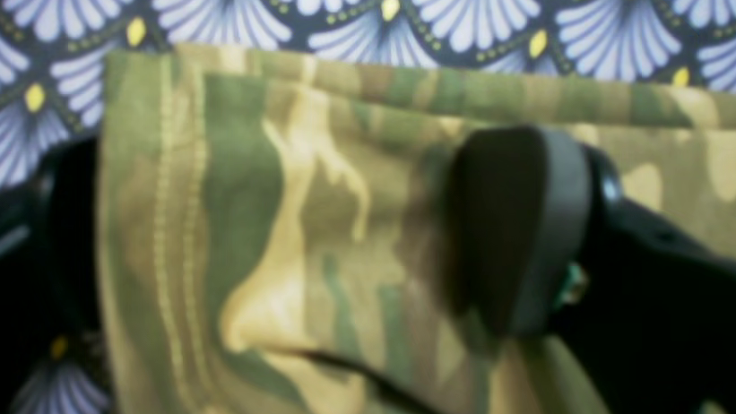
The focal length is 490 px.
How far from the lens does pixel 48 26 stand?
10.3 cm

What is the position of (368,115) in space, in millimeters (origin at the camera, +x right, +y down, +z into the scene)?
(0, -18, 97)

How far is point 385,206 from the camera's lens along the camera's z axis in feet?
0.324

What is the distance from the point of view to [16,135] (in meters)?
0.103

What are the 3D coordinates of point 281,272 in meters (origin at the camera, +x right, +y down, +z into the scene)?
(-0.017, 0.013, 0.092)

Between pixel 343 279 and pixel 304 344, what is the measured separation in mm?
14

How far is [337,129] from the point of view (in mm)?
95

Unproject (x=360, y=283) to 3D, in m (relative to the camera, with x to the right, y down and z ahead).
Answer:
(-0.002, 0.015, 0.097)

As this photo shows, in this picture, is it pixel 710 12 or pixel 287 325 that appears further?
pixel 710 12

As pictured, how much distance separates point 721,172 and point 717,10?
48 millimetres

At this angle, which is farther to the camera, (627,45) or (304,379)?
(627,45)

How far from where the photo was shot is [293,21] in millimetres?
115

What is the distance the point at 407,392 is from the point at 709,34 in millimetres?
119

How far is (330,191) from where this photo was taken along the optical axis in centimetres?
9.4

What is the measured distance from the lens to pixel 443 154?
0.102 m

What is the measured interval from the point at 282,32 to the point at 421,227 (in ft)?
0.188

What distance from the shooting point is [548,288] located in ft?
0.281

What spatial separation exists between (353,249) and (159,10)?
73mm

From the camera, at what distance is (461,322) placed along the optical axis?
10.1 cm

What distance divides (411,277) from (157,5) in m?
0.085
